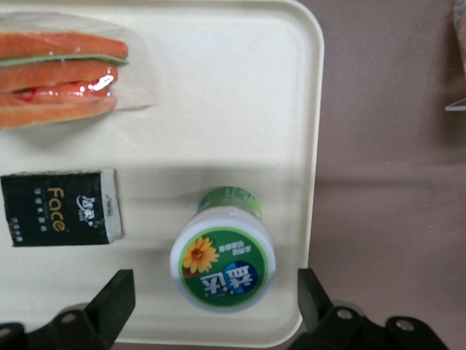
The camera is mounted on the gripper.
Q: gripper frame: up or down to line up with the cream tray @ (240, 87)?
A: Up
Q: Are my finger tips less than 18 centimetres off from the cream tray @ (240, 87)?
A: Yes
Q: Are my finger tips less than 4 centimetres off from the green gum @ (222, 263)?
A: Yes
